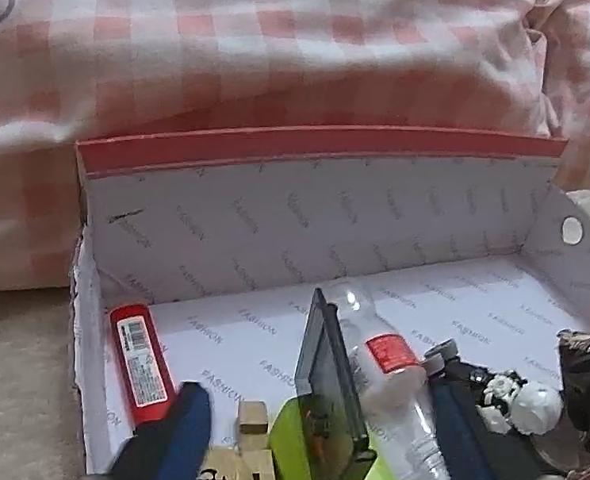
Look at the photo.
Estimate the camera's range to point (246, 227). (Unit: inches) 9.2 in
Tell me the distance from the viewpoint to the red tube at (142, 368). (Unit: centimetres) 19.3 cm
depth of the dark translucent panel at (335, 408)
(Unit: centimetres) 13.5 cm
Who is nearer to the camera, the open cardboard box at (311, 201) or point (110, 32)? point (110, 32)
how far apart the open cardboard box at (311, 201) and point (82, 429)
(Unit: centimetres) 15.3 cm
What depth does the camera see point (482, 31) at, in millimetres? 257 mm
